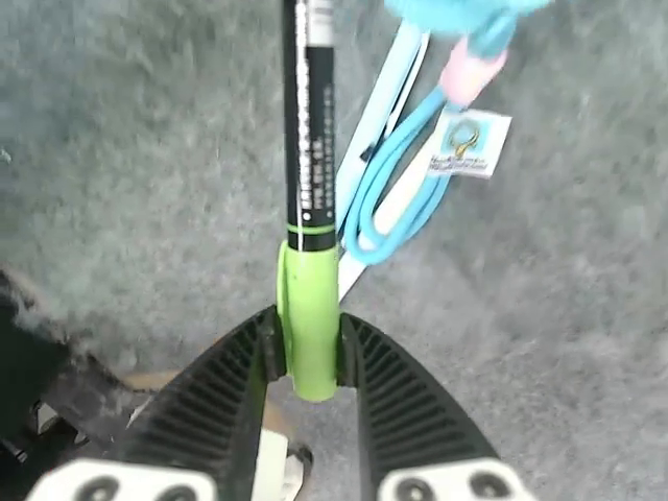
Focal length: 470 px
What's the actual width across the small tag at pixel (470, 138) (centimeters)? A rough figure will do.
3 cm
